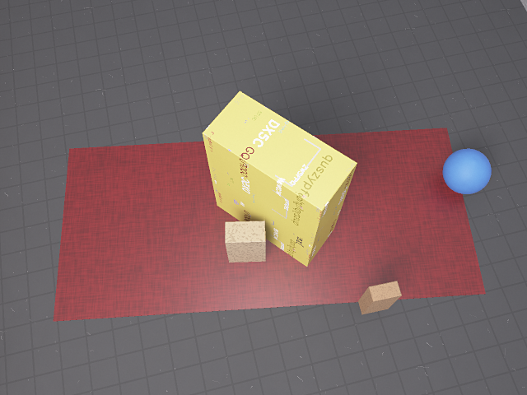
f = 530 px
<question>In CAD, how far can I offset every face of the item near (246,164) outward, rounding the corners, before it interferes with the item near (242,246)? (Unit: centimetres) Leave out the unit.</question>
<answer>0.5</answer>
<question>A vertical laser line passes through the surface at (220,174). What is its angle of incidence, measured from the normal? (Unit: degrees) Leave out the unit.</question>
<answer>90</answer>
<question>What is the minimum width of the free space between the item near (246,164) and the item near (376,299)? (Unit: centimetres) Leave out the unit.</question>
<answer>7.2</answer>
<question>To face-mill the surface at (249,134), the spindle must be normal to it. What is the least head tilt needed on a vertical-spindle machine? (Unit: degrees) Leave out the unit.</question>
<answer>0</answer>
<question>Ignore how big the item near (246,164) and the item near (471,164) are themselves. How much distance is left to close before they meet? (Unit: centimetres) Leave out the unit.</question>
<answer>15.0</answer>
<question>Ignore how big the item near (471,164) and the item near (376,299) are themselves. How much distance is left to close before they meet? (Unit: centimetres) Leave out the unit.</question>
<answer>15.8</answer>
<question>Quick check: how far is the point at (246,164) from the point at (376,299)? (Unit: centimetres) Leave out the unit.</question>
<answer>20.0</answer>
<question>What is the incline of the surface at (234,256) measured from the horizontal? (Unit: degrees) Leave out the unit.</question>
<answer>90</answer>
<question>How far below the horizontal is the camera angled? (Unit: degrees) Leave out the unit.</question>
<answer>66</answer>
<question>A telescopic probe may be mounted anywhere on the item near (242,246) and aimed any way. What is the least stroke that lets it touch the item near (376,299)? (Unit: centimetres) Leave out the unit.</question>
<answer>11.9</answer>
